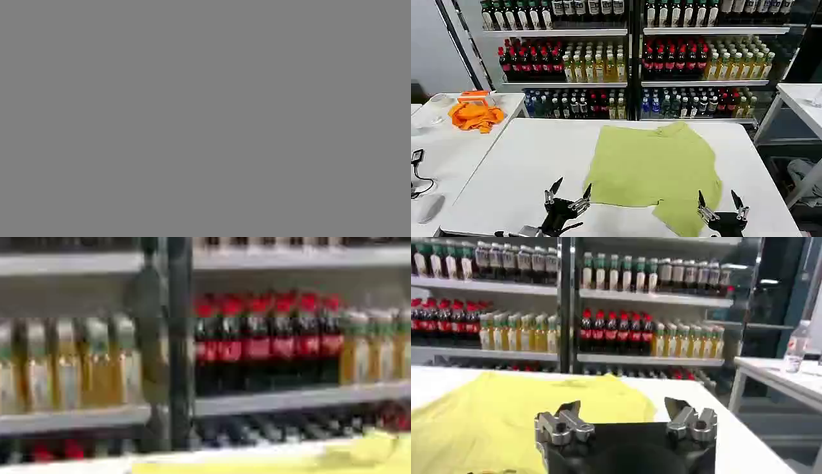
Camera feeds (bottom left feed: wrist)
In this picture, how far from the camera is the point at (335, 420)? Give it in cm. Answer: 155.1 cm
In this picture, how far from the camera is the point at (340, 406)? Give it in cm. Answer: 159.6 cm
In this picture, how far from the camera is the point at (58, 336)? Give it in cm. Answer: 115.3 cm
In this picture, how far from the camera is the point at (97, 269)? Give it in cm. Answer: 114.1 cm
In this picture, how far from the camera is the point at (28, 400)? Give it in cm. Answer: 115.2 cm
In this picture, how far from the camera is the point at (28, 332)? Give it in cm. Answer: 115.6 cm
